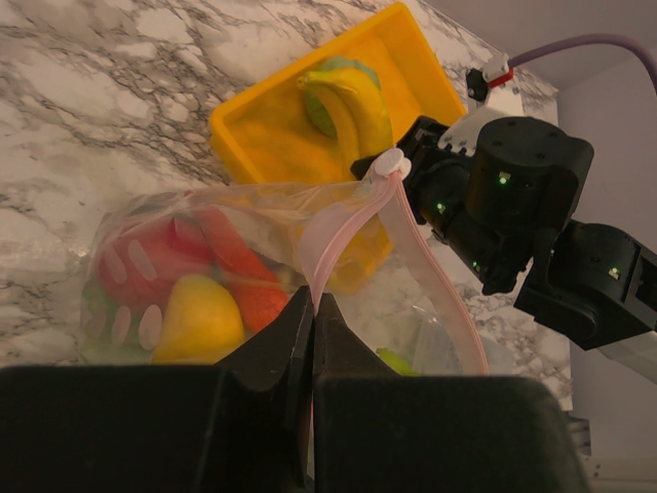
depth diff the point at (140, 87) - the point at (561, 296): 14.3 cm
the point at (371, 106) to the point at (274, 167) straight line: 14.3 cm
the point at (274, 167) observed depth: 49.1 cm
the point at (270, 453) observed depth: 6.0 cm
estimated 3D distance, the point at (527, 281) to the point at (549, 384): 60.1 cm
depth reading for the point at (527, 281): 28.8 cm
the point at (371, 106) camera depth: 41.5 cm
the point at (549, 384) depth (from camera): 76.6 cm
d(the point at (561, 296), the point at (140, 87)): 43.6 cm
